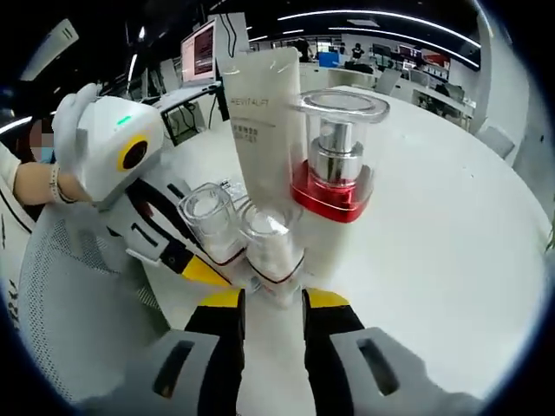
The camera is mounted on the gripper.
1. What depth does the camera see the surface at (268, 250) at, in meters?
The range from the camera to the surface at (268, 250) is 0.081 metres.
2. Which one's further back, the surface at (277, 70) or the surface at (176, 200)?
Ranking the surface at (277, 70) and the surface at (176, 200) by depth, the farther comes out as the surface at (176, 200).
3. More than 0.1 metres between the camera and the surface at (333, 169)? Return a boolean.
False
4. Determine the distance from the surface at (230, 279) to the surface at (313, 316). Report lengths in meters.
In the real scene, the surface at (230, 279) and the surface at (313, 316) are separated by 0.088 metres, point to point.
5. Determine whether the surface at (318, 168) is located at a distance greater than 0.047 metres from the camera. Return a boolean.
True
